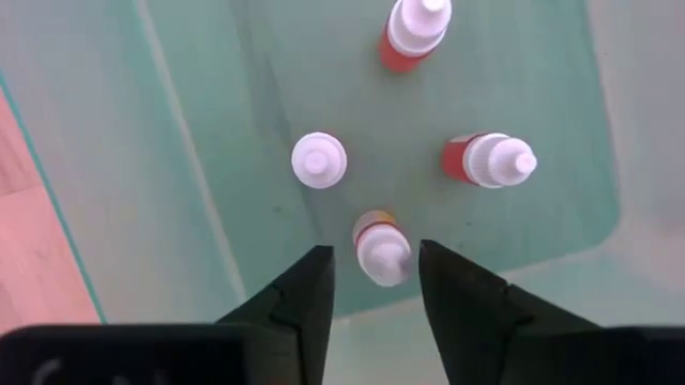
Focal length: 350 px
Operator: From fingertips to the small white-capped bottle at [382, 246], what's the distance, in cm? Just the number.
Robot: 0.3
